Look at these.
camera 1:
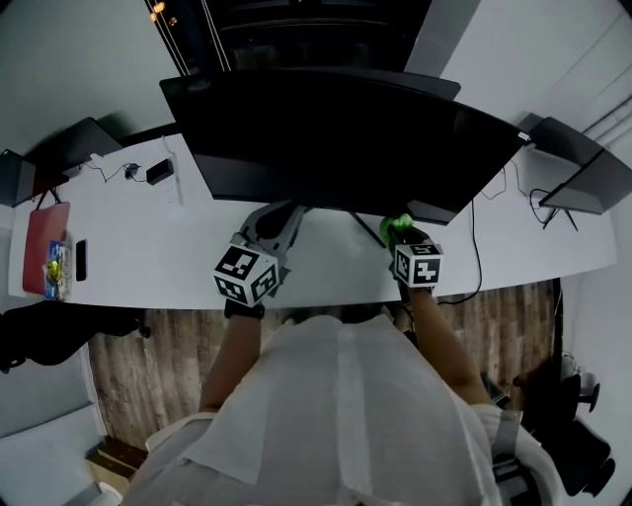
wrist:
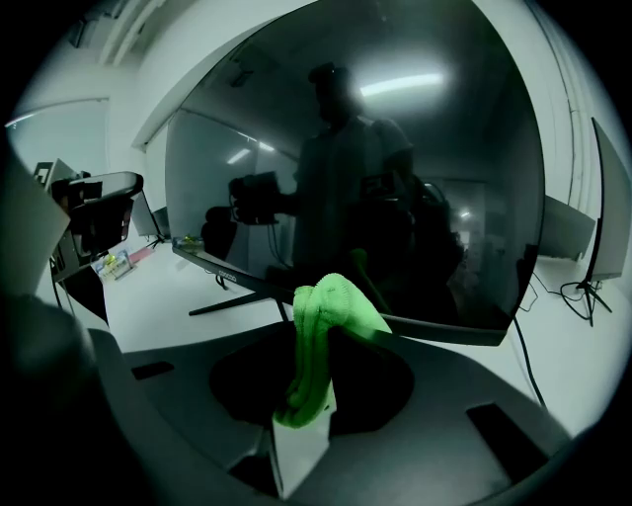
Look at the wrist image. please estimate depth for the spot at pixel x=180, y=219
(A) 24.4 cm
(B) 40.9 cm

(A) 24.4 cm

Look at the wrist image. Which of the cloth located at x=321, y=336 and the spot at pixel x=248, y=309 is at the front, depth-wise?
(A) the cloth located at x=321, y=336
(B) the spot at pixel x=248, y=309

(A) the cloth located at x=321, y=336

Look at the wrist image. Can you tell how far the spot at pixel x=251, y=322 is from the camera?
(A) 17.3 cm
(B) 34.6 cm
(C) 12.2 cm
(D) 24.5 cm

(D) 24.5 cm

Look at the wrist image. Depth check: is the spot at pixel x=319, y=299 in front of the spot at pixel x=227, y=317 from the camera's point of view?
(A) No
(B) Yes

(B) Yes

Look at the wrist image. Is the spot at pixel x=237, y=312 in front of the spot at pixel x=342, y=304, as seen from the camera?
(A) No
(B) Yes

(A) No

